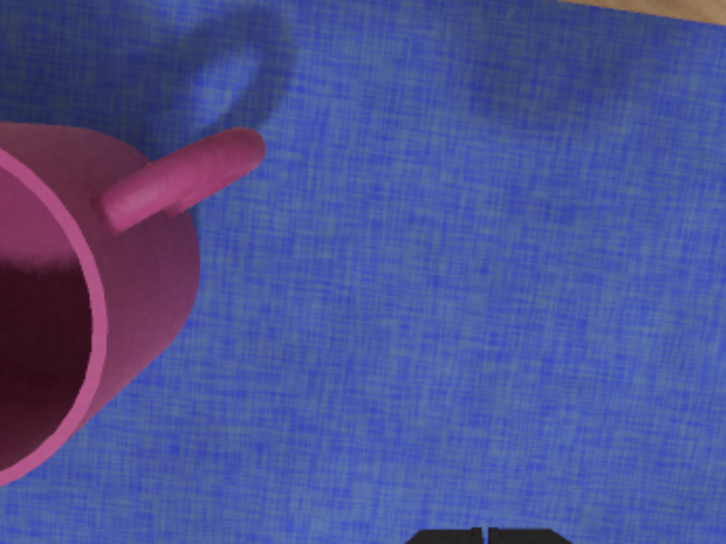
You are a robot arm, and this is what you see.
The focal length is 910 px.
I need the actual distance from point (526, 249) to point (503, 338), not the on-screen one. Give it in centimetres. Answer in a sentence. The distance of point (526, 249) from point (503, 338) is about 3.0 cm.
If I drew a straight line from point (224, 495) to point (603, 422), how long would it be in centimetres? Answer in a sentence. Going straight from point (224, 495) to point (603, 422) covers 12.9 cm.
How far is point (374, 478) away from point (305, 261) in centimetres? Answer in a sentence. As the crow flies, point (374, 478) to point (305, 261) is 7.6 cm.
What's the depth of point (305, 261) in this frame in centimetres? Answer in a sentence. The scene depth at point (305, 261) is 29.1 cm.
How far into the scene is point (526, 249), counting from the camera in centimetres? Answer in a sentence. In this image, the depth of point (526, 249) is roughly 28.9 cm.
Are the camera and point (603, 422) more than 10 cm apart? yep
